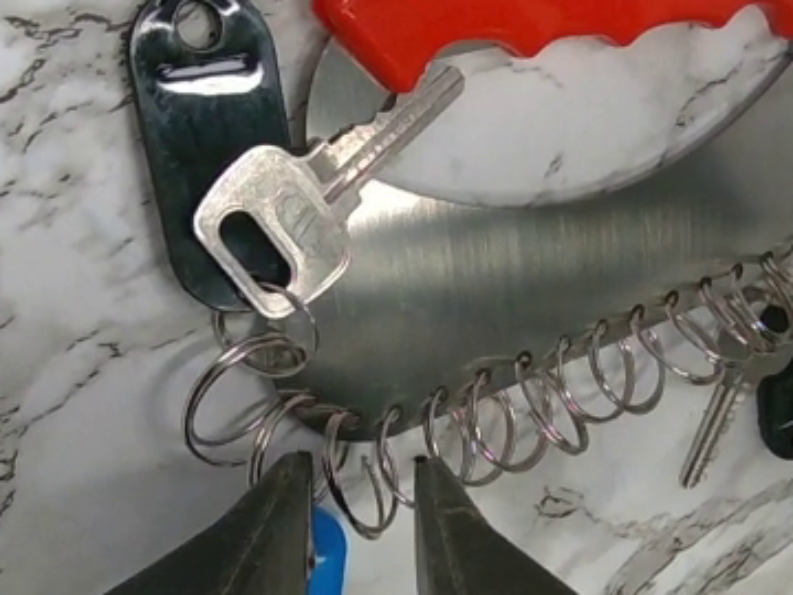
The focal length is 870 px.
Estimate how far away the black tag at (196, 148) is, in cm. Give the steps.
Real size ≈ 2.2 cm
Opposite edges: (147, 157), (288, 132)
Size in the image = √((288 − 147)² + (157 − 132)²) = 143 px
Distance = focal length × real size / size in the image = 870 × 2.2 / 143 = 13.4 cm
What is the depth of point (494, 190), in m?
0.161
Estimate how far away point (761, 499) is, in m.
0.240
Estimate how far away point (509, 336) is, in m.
0.171
